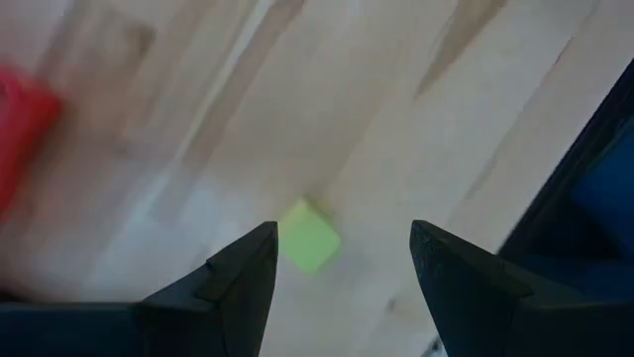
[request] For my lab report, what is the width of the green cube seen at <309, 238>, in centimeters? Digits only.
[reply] 4.1
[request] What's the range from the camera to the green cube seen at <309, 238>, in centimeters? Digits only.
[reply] 21.8
